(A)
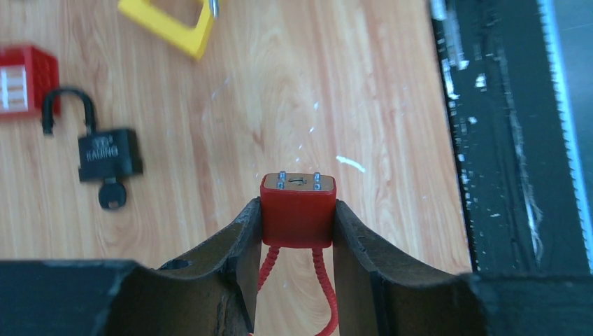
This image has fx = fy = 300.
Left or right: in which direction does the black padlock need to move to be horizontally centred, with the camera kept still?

Right.

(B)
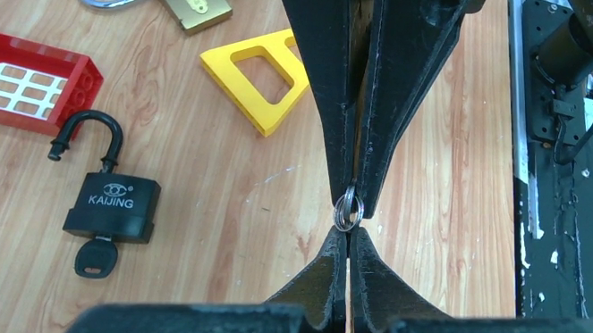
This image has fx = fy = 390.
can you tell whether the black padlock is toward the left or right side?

Left.

